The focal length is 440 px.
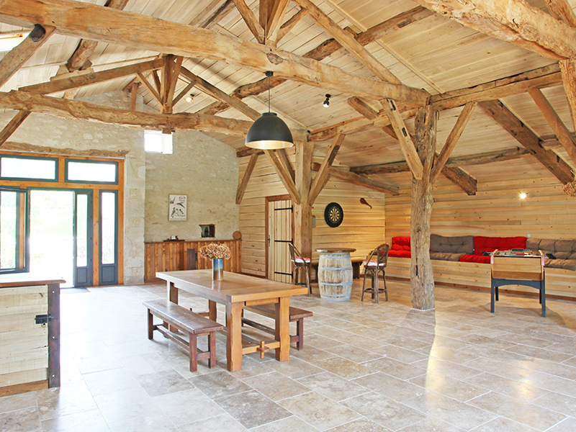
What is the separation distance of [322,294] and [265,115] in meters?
3.78

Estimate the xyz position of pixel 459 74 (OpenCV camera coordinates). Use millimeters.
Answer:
(2332, -1934, 6131)

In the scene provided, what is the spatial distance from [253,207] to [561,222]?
6605 mm

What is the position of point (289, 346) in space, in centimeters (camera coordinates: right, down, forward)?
(1, 124, 420)

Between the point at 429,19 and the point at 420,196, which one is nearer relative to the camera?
the point at 429,19

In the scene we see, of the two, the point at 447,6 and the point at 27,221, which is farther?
the point at 27,221

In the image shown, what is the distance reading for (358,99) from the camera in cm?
741

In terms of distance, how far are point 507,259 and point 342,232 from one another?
429 centimetres

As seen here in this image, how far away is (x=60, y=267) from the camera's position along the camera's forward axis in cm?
917

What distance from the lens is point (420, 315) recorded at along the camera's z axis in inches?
247

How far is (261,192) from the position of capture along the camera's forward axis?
35.7 feet

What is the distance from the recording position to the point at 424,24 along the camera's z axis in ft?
17.6

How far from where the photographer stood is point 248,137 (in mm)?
4558

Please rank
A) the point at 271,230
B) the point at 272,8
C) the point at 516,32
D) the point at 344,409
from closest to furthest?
1. the point at 344,409
2. the point at 516,32
3. the point at 272,8
4. the point at 271,230

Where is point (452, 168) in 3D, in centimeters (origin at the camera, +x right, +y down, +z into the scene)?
(335, -98, 915)

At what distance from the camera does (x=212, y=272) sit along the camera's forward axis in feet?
15.9

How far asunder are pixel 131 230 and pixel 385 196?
6.15 metres

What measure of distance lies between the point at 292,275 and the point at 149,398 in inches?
241

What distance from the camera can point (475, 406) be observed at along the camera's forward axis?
3.14 m

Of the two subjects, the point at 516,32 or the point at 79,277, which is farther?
the point at 79,277

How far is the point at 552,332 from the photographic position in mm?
5312

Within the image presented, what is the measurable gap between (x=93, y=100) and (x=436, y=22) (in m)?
7.28

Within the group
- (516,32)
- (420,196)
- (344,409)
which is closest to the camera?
(344,409)
